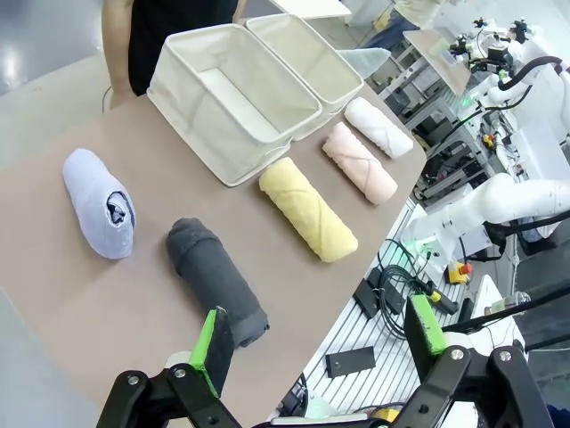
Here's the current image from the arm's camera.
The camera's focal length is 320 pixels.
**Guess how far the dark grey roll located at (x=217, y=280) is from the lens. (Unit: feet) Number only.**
1.5

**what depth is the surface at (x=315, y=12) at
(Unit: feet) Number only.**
3.9

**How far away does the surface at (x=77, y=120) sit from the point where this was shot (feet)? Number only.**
4.4

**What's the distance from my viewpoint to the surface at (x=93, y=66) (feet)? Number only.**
4.9

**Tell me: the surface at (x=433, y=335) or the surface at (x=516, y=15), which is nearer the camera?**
surface at (x=433, y=335)

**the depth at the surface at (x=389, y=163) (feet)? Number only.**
3.0

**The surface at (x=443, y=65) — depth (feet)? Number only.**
7.0

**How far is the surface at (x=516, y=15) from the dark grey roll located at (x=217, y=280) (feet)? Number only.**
15.4

